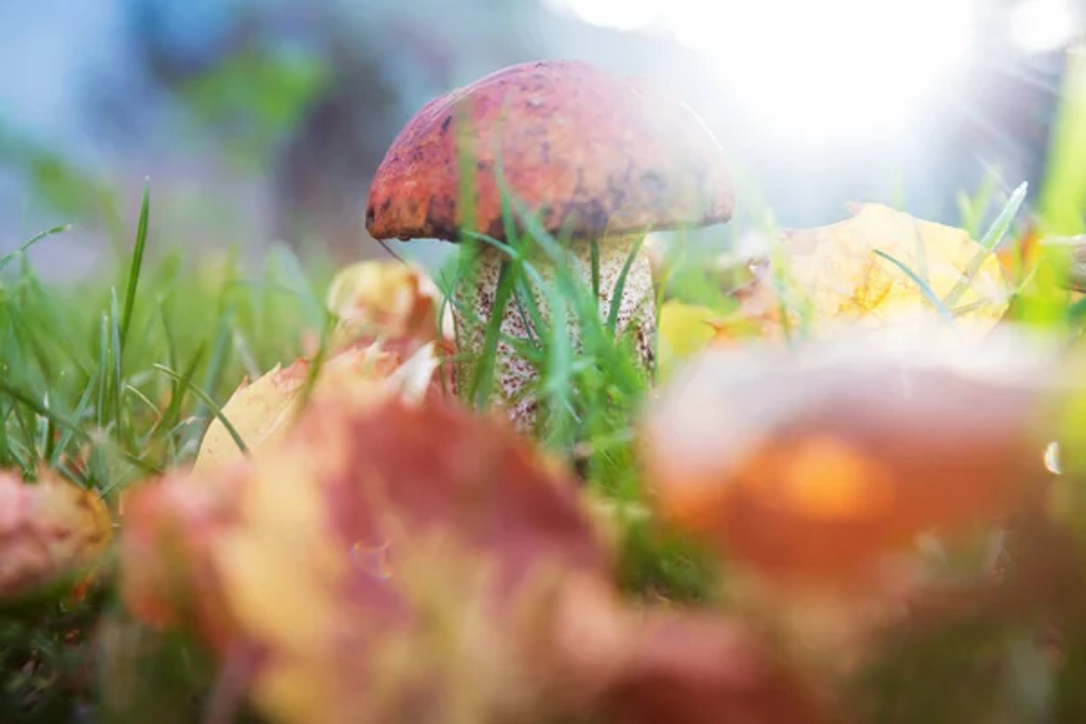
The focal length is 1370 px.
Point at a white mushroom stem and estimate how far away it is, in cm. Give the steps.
Location: (522, 326)
Edge pixels: (462, 353), (650, 272)
Span in the image = sqrt((650 - 462)^2 + (353 - 272)^2) = 205 px
Real span ≈ 5.4 cm
Distance from the camera = focal length * real span / span in the image = 1370 * 5.4 / 205 = 36.1 cm
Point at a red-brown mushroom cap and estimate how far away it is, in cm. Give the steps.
Location: (551, 158)
Edge pixels: (381, 165), (721, 151)
Span in the image = sqrt((721 - 381)^2 + (165 - 151)^2) = 340 px
Real span ≈ 8.2 cm
Distance from the camera = focal length * real span / span in the image = 1370 * 8.2 / 340 = 33.0 cm
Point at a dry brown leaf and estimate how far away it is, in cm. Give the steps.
Location: (333, 381)
Edge pixels: (201, 442), (437, 352)
Span in the image = sqrt((437 - 201)^2 + (442 - 352)^2) = 253 px
Real span ≈ 5.4 cm
Distance from the camera = focal length * real span / span in the image = 1370 * 5.4 / 253 = 29.2 cm
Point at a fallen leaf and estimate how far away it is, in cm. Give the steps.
Location: (875, 279)
Edge pixels: (746, 290), (1003, 274)
Span in the image = sqrt((1003 - 746)^2 + (290 - 274)^2) = 257 px
Real span ≈ 5.9 cm
Distance from the camera = focal length * real span / span in the image = 1370 * 5.9 / 257 = 31.5 cm
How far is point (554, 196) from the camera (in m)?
0.321
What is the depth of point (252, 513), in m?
0.190
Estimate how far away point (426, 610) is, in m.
0.182
